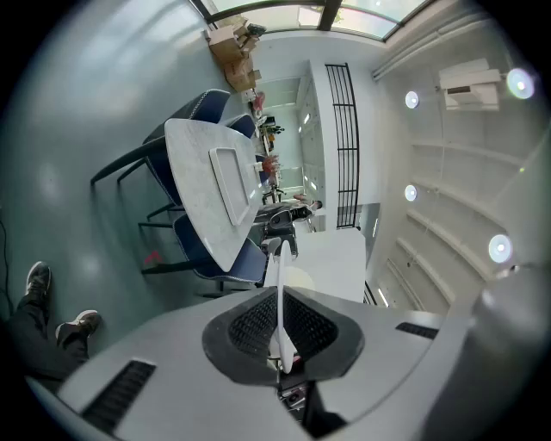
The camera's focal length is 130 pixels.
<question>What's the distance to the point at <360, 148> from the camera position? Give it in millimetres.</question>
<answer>I'd say 3574 millimetres.</answer>
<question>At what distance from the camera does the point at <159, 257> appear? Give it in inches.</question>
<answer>I'd say 31.7 inches.</answer>
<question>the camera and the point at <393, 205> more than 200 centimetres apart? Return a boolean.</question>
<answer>true</answer>
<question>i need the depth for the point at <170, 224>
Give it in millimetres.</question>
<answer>Estimated at 632 millimetres.</answer>
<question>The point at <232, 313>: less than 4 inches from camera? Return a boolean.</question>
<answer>true</answer>
